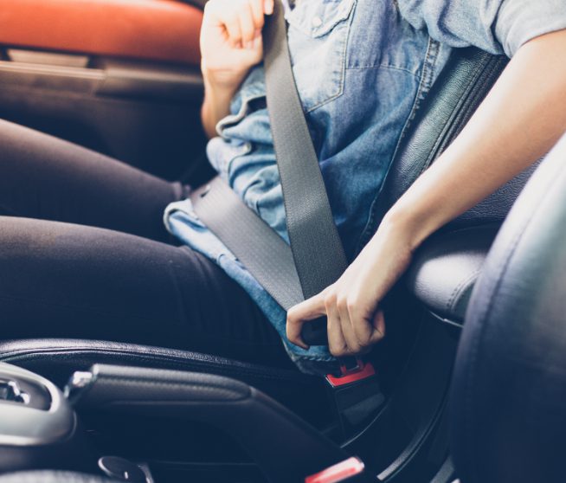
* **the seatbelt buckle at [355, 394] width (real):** 5.6 cm
